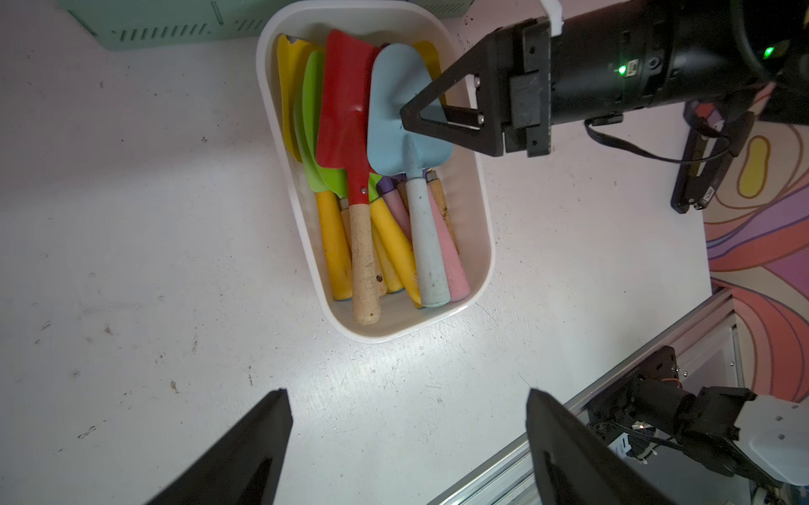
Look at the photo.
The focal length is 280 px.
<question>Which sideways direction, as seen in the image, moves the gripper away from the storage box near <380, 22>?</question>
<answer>Right</answer>
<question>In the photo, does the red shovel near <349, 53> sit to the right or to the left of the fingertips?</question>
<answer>Left</answer>
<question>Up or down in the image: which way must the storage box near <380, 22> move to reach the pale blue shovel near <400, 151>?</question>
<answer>Down</answer>
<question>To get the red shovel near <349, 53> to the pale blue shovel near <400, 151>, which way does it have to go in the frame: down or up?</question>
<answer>Down</answer>
